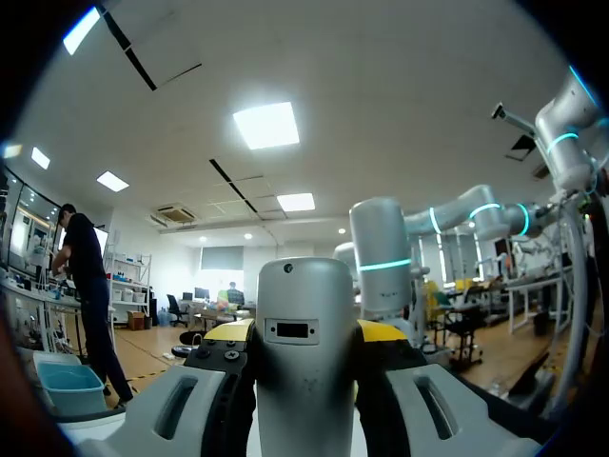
**From where the camera stands, is the surface at column 385, row 109 or the surface at column 221, row 196 closer?
A: the surface at column 385, row 109
B: the surface at column 221, row 196**
A: the surface at column 385, row 109

**The surface at column 407, row 269 and the surface at column 451, row 306: how much farther off is the second one?
A: 1.48m
B: 2.22m**
A: 1.48m

**What's the range from the camera to the surface at column 155, row 178?
A: 1.39m
B: 2.40m**
B: 2.40m

**If I drew a straight line from the surface at column 203, row 156 to the surface at column 155, row 178, how long would it be?
A: 1.08m
B: 1.75m**
A: 1.08m

**For this image, determine the depth of the surface at column 466, row 165.
A: 2.32m
B: 4.72m
C: 9.60m**
A: 2.32m

**Distance of the surface at column 203, row 156 from the lens?
A: 3.20m
B: 2.19m**
B: 2.19m

